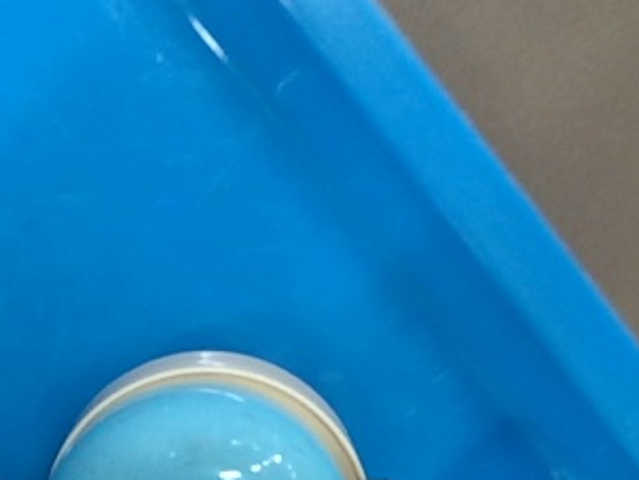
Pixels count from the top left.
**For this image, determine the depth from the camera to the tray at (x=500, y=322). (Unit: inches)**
Its depth is about 6.6 in.

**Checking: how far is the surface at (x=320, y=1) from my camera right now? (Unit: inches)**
It's 5.8 in away.

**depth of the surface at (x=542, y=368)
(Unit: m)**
The depth is 0.167 m.

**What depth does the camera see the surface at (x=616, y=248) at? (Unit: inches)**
It's about 7.6 in away.

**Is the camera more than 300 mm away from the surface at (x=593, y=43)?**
Nope

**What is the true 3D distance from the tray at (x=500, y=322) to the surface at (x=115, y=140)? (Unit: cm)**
It comes to 8.8 cm.

